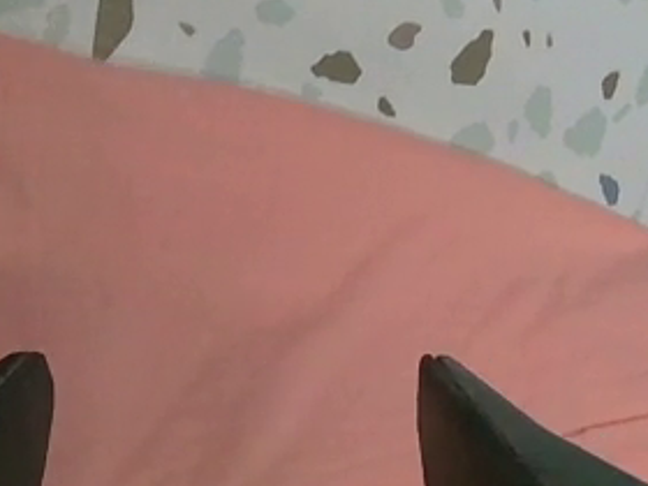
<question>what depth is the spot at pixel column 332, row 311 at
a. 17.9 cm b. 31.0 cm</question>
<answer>b</answer>
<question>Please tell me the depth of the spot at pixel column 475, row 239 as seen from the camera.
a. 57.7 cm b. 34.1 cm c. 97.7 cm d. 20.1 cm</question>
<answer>b</answer>
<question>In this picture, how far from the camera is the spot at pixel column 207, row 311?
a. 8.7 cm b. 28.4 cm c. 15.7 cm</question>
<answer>b</answer>
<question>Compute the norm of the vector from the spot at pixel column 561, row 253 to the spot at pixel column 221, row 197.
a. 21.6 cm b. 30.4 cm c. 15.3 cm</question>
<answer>c</answer>
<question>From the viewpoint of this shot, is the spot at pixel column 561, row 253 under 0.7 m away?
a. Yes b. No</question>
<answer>a</answer>
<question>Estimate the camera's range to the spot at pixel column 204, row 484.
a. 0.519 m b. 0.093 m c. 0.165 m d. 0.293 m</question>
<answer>d</answer>
